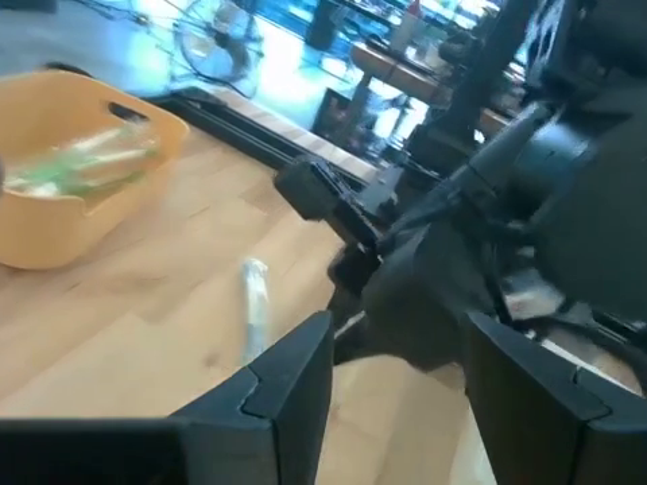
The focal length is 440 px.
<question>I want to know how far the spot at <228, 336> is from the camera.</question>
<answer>I'd say 35.9 cm.</answer>
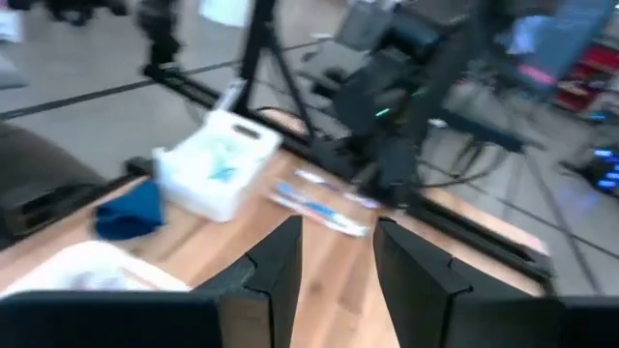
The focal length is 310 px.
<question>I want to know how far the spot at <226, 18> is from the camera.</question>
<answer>I'd say 404.0 cm.</answer>
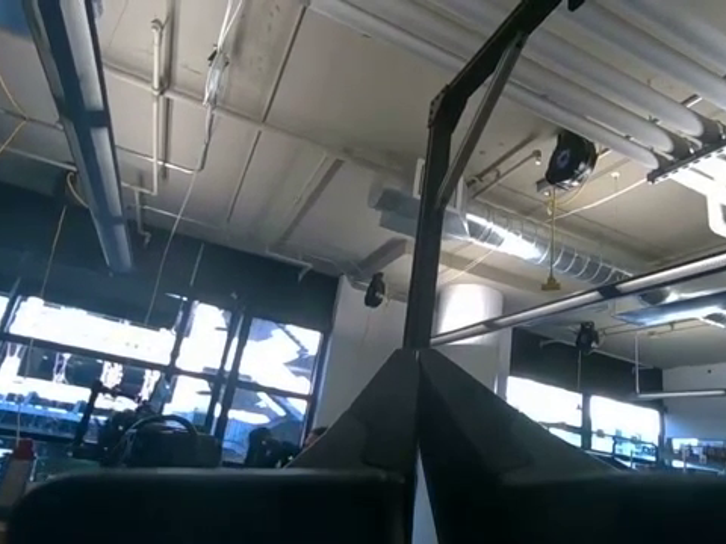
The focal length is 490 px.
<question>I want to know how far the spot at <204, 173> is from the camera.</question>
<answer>I'd say 366.7 cm.</answer>
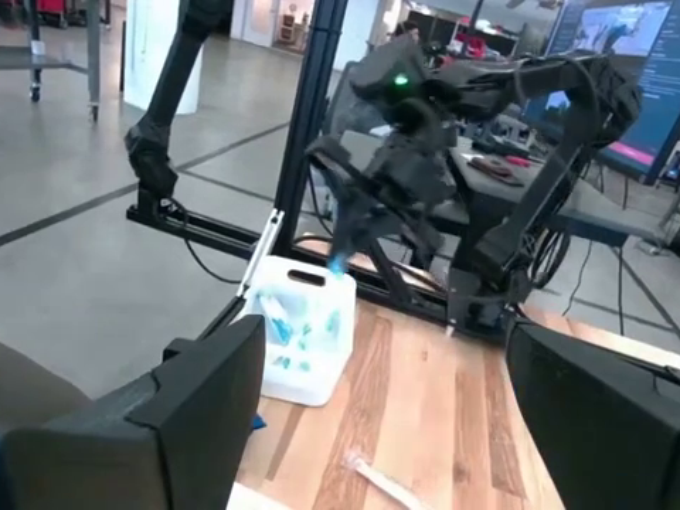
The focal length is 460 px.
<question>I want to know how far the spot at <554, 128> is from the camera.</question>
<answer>I'd say 120.2 cm.</answer>
